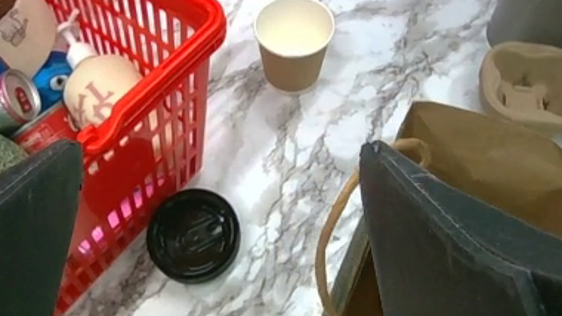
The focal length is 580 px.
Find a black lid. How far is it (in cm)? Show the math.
Location: (195, 226)
Edges: (193, 189), (193, 282)
Span in pixels = 282 - 189 = 93 px
Physical span ~ 8.9 cm
Depth = focal length * physical span / span in pixels = 580 * 8.9 / 93 = 55.5 cm
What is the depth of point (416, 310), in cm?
10.3
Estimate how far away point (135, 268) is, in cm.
57.1
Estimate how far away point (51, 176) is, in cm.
12.5
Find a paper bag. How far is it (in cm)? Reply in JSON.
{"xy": [487, 157], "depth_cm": 35.3}
